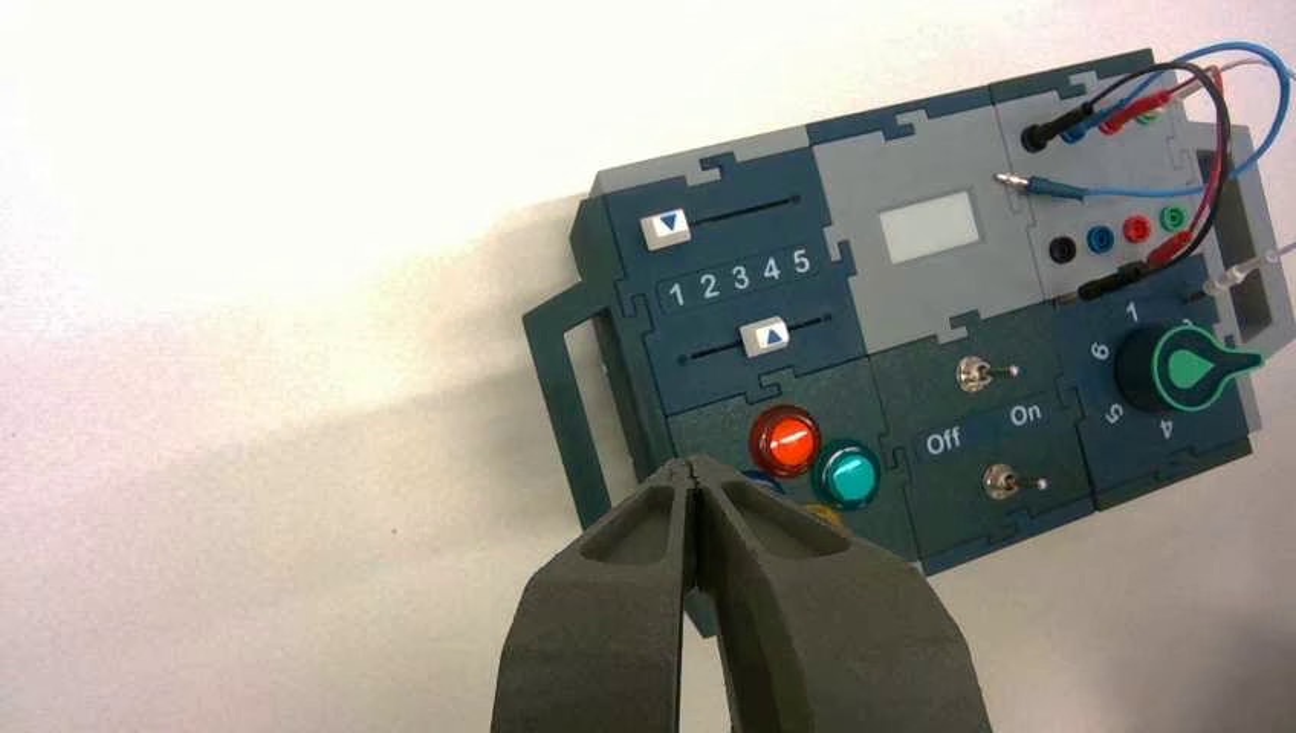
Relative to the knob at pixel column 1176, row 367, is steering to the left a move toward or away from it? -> away from
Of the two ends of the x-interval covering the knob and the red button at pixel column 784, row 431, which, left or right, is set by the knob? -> right
